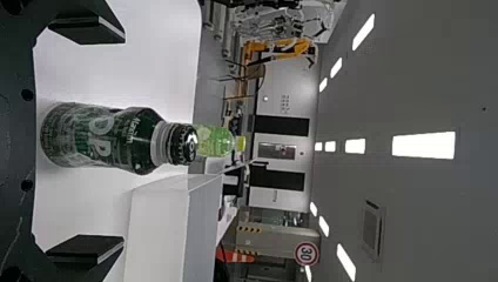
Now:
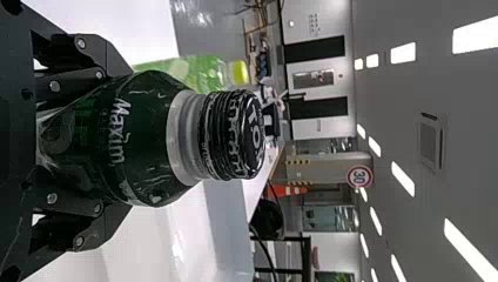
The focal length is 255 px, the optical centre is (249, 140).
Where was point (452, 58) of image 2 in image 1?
[392, 158]
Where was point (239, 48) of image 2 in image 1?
[216, 110]
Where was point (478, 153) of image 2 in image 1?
[408, 245]
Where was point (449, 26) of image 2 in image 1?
[390, 131]
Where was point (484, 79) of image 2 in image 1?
[414, 181]
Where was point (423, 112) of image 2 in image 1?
[367, 200]
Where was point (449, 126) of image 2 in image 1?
[387, 216]
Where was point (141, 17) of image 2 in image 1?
[179, 91]
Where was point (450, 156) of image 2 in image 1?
[387, 245]
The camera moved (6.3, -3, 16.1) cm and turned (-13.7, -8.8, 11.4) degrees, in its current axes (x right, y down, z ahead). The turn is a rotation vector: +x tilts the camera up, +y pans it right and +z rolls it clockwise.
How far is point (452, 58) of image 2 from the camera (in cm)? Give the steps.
In image 1: (392, 158)
Lens distortion: small
Corrected for the turn = (392, 158) rotated by (13.7, 8.8, -11.4) degrees = (448, 58)
Parallax in x = 448 - 452 = -4 px, too small to triangulate
Depth by eye: about 314.5 cm
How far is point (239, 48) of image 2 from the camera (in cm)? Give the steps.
In image 1: (216, 110)
Lens distortion: small
Corrected for the turn = (216, 110) rotated by (13.7, 8.8, -11.4) degrees = (243, 50)
Parallax in x = 243 - 239 = 4 px, too small to triangulate
Depth by eye: about 413.5 cm
